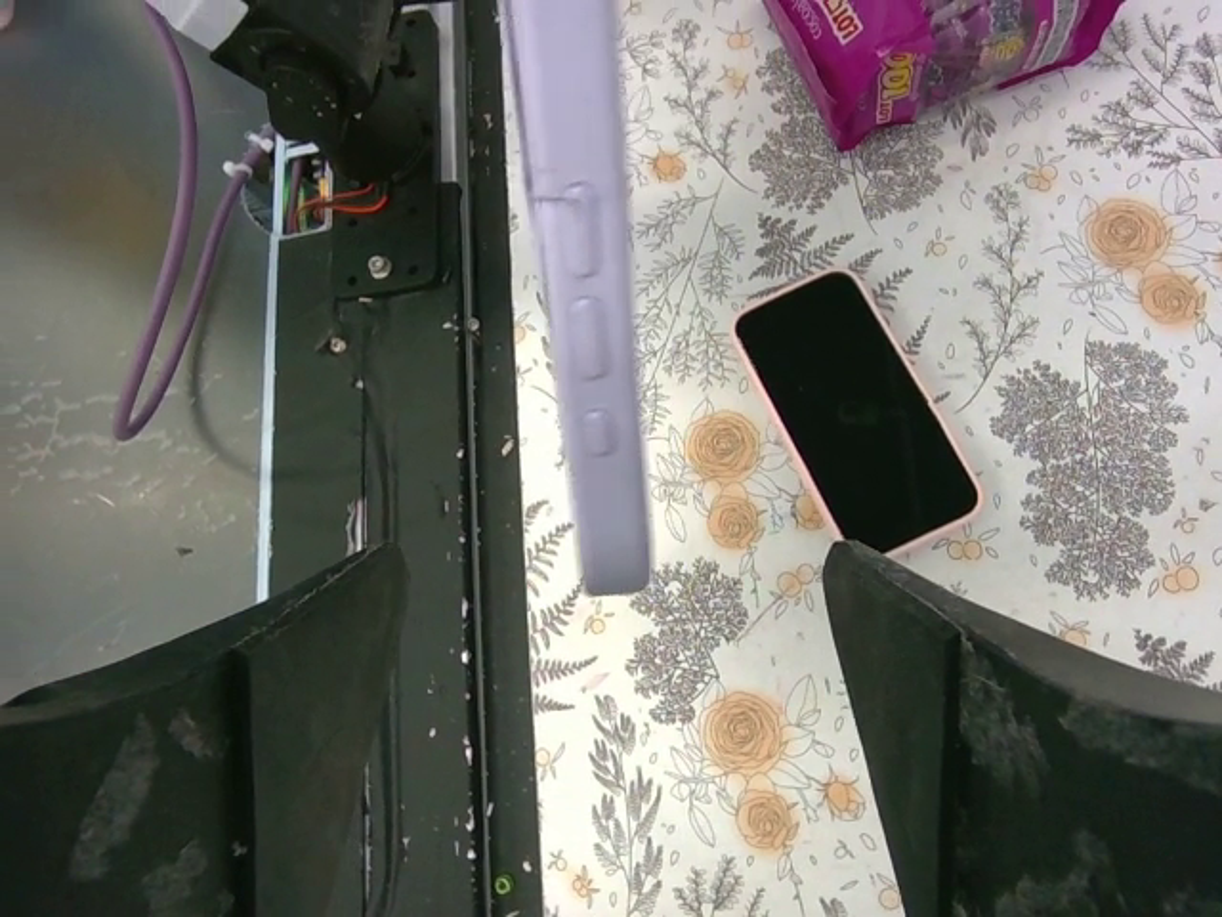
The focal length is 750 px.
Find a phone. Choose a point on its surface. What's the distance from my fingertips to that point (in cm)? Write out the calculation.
Where the fingertips would meet: pixel (609, 564), depth ≈ 14.9 cm
Phone: pixel (856, 409), depth ≈ 38.3 cm
Ahead = object depth − fingertip depth = 38.3 − 14.9 = 23.4 cm
Right of the fingertips ≈ 12.4 cm
Down from the fingertips ≈ -4.8 cm
Distance = √(ahead² + right² + down²) = √(23.4² + 12.4² + (-4.8)²) = 26.9 cm
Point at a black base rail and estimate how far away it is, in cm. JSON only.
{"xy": [430, 383], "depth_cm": 44.2}
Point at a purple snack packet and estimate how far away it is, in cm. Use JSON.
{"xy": [934, 48], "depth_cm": 36.6}
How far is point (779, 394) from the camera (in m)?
0.391
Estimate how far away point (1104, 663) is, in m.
0.085
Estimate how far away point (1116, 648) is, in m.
0.350
